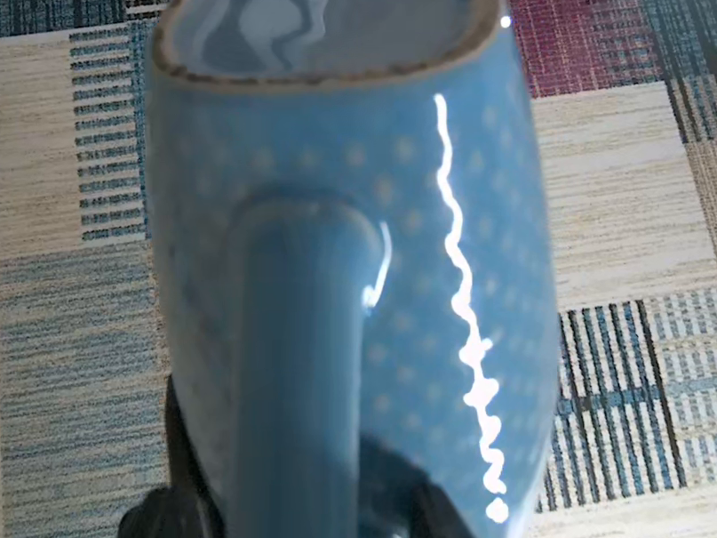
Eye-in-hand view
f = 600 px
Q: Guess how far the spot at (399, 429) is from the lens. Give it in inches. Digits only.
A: 3.6
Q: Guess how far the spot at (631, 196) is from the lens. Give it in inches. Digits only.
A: 24.8
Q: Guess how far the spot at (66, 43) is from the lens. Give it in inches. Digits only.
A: 22.0
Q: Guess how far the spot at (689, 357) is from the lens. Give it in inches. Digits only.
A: 24.7
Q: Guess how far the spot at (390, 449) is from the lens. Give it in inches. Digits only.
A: 3.6
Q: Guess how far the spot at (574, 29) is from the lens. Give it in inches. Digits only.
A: 25.1
